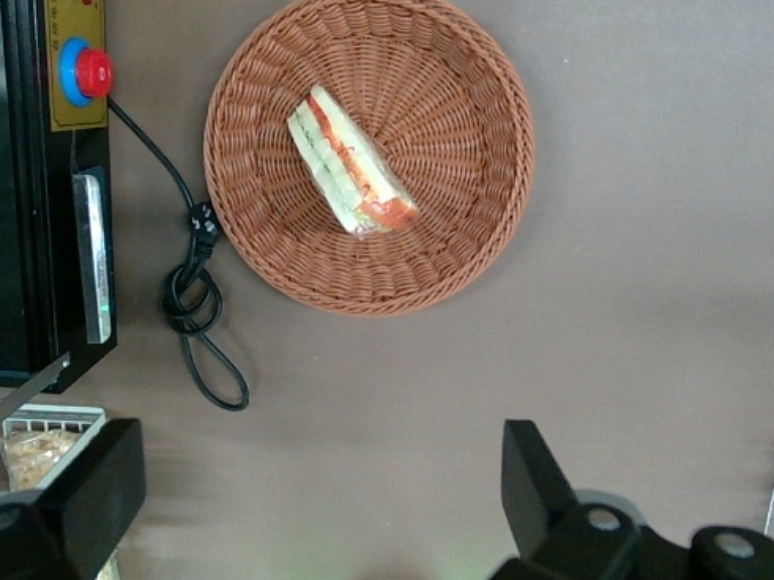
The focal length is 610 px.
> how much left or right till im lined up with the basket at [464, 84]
Right: 9.8 centimeters.
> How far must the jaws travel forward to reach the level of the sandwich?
Around 34.6 centimeters.
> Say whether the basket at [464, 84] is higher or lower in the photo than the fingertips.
Higher.
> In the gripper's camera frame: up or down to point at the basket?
Up.
